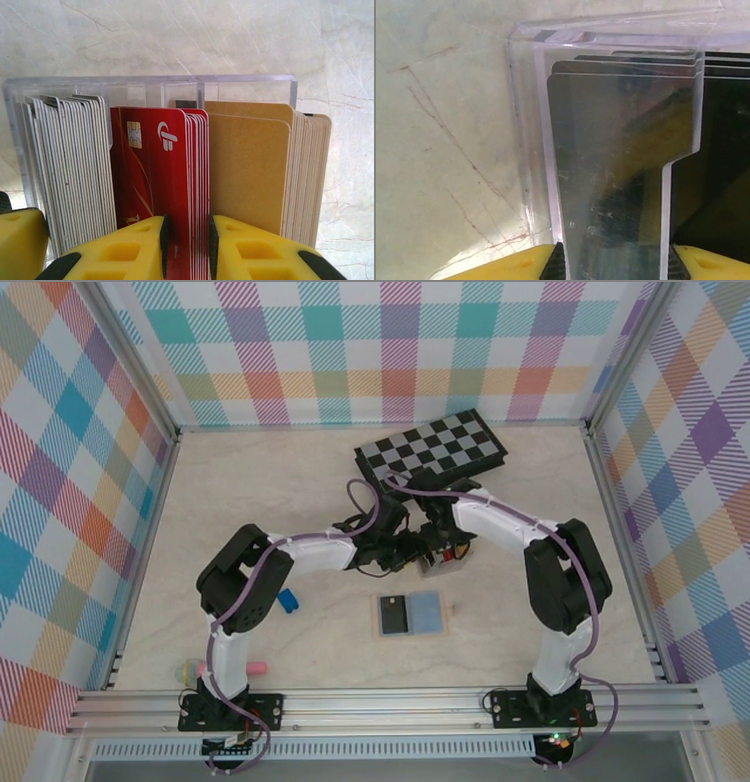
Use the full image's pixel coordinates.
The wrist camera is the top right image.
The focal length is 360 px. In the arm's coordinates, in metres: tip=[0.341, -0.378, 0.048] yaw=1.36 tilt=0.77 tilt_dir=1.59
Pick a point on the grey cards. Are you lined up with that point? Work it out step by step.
Grey cards: at (608, 164)
Spot straight below the gripper: (606, 257)
Gap right in the picture ~ 0.000 m
Gap up in the picture ~ 0.027 m
Picture right, in the arm's axes = (cos(yaw), sin(yaw)) = (cos(1.36), sin(1.36)) = (0.209, 0.978)
Picture up, in the arm's axes = (-sin(yaw), cos(yaw)) = (-0.978, 0.209)
Move = gap right * picture right + gap up * picture up = 0.000 * (0.209, 0.978) + 0.027 * (-0.978, 0.209) = (-0.026, 0.006) m
New position = tip + move = (0.341, -0.378) + (-0.026, 0.006) = (0.315, -0.372) m
Length of the move = sqrt((-0.026)**2 + 0.006**2) = 0.027 m
Lined up (within 0.02 m)? 0.027 >= 0.02, so no
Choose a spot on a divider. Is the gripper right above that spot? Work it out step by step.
Divider: at (685, 137)
Spot straight below the gripper: (606, 257)
Gap right in the picture ~ 0.008 m
Gap up in the picture ~ 0.036 m
Picture right, in the arm's axes = (cos(yaw), sin(yaw)) = (cos(1.36), sin(1.36)) = (0.209, 0.978)
Picture up, in the arm's axes = (-sin(yaw), cos(yaw)) = (-0.978, 0.209)
Move = gap right * picture right + gap up * picture up = 0.008 * (0.209, 0.978) + 0.036 * (-0.978, 0.209) = (-0.034, 0.015) m
New position = tip + move = (0.341, -0.378) + (-0.034, 0.015) = (0.307, -0.363) m
Length of the move = sqrt((-0.034)**2 + 0.015**2) = 0.037 m
Lined up (within 0.02 m)? 0.037 >= 0.02, so no
